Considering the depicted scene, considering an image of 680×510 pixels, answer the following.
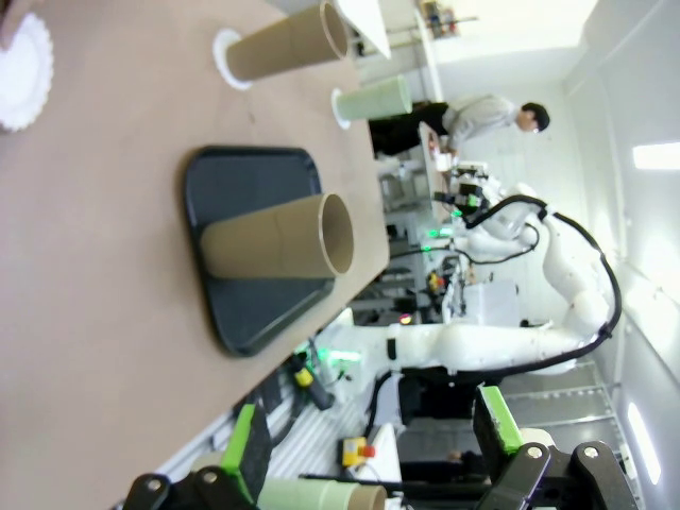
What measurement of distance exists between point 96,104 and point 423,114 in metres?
2.26

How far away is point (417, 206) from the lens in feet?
8.72

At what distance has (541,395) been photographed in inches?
152.78

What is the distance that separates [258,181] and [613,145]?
168.60 inches

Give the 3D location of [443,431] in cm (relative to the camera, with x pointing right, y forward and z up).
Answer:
(113.2, 386.8, -186.9)

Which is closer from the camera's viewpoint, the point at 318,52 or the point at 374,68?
the point at 318,52

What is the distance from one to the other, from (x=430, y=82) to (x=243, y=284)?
3426mm

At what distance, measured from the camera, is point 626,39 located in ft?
7.98

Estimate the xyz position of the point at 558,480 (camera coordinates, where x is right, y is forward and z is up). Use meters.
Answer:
(0.058, 0.079, -0.058)

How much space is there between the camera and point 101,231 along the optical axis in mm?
301

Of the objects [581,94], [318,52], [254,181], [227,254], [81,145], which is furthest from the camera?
[581,94]

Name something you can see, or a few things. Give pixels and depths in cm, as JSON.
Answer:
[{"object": "tray cup", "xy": [278, 237], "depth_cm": 36.3}]

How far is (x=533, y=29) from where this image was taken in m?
3.21

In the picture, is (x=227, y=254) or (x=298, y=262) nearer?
(x=298, y=262)

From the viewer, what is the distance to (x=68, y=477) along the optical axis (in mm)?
227

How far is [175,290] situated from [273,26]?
0.35 m

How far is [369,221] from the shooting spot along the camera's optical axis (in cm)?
96.8

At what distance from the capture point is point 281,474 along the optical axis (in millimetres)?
748
